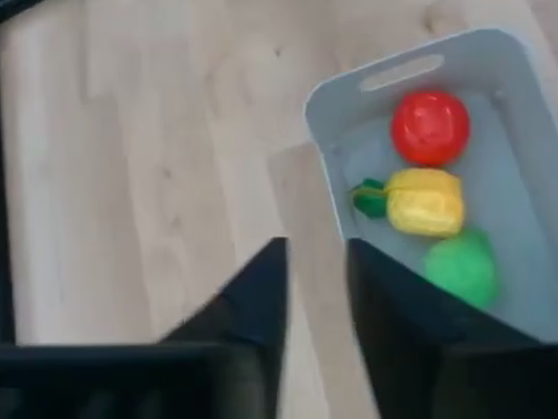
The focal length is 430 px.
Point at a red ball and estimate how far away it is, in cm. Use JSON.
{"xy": [429, 128], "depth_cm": 28.5}
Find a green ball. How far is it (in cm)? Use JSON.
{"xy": [462, 267], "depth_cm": 25.8}
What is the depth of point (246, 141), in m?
0.378
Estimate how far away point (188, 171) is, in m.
0.392
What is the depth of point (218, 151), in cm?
38.5
